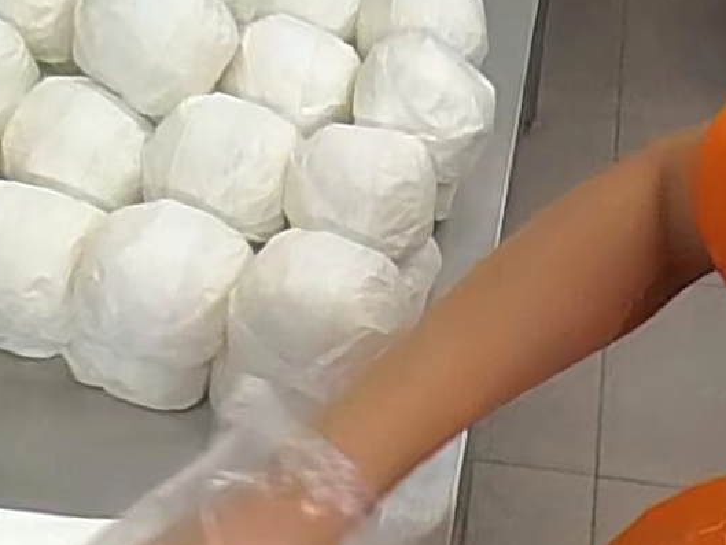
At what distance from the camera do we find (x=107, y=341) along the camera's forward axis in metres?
0.523

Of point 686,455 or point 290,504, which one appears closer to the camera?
point 290,504

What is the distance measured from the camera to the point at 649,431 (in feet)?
4.567

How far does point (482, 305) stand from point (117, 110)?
0.273 meters

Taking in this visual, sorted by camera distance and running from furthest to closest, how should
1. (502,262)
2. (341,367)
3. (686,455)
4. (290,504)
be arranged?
(686,455), (341,367), (502,262), (290,504)

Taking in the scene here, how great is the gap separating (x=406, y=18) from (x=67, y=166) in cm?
21.6

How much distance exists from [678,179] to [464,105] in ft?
0.640

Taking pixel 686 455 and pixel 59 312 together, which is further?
pixel 686 455

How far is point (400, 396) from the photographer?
387mm

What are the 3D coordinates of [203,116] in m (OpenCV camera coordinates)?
(-0.088, -0.087, 0.558)

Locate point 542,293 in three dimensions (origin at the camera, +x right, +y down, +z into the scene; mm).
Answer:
(75, 9, 402)

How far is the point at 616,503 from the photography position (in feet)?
4.519

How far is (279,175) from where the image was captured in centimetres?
54.5

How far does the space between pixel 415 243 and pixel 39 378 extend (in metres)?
0.234

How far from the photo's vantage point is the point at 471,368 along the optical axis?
1.298ft

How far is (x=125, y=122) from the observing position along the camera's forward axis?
22.39 inches

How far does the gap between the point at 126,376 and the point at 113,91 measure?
16.4 centimetres

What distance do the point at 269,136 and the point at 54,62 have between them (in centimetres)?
14.5

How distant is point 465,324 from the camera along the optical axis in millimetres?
400

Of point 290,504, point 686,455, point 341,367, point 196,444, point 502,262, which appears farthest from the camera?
point 686,455

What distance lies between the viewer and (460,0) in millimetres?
611

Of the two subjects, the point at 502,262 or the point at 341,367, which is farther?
the point at 341,367

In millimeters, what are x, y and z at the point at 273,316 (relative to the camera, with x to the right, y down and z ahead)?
(-43, 22, 484)
